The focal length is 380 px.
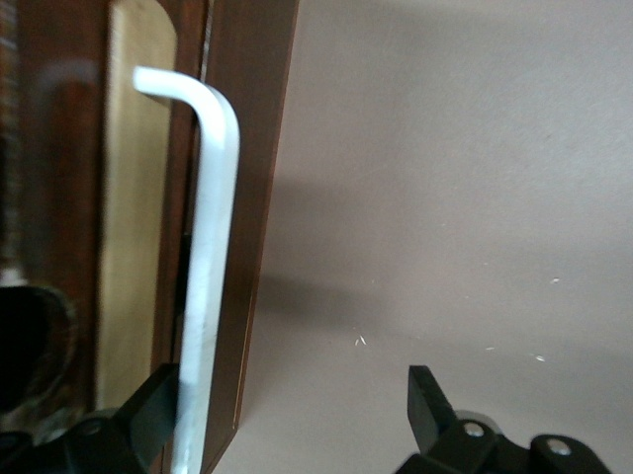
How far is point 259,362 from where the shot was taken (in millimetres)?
305

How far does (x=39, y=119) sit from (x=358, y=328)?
9.12 inches

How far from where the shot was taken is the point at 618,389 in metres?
0.250

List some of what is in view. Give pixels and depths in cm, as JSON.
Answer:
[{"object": "handle", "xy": [214, 247], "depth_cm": 12.2}]

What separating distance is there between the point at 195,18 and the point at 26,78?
71 mm

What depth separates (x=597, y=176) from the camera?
23.0 cm

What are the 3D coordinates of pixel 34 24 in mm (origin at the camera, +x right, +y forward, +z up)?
(-66, 88, 50)

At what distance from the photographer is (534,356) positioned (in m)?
0.258

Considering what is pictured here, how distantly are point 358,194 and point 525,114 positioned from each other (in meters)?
0.114

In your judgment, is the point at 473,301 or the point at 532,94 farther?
the point at 473,301

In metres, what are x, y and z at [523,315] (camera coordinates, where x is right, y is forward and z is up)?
(0.137, 0.255, -0.050)

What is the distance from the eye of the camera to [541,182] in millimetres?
238

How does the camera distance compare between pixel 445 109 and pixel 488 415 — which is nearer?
pixel 445 109

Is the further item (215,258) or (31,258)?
(215,258)

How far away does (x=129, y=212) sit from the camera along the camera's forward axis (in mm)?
128

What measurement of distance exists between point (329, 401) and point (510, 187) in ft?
0.668

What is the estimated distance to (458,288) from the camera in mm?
261

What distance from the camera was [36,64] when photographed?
0.297 feet
